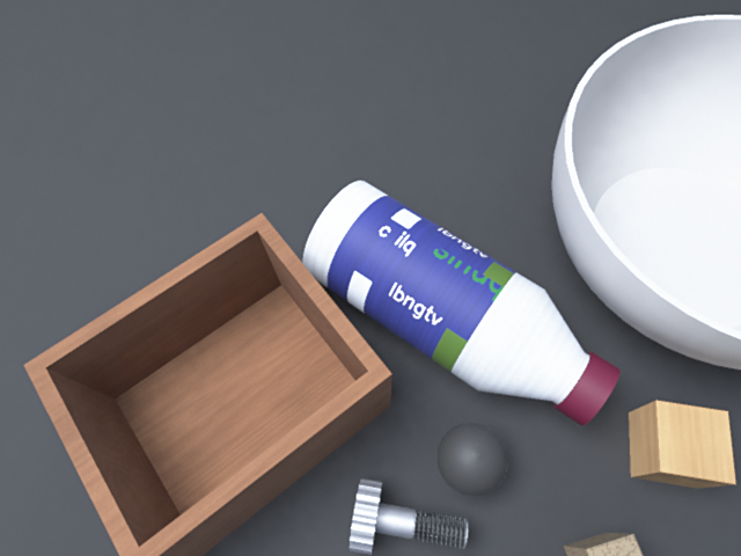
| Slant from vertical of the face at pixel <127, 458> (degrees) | 0 |
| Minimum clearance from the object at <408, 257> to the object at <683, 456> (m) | 0.020 |
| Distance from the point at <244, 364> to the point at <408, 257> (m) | 0.102 |
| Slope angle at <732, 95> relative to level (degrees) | 68 |
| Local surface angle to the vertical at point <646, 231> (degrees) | 90 |
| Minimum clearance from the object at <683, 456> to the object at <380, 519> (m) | 0.080 |
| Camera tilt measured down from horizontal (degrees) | 65 |
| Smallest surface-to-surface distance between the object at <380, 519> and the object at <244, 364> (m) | 0.019 |
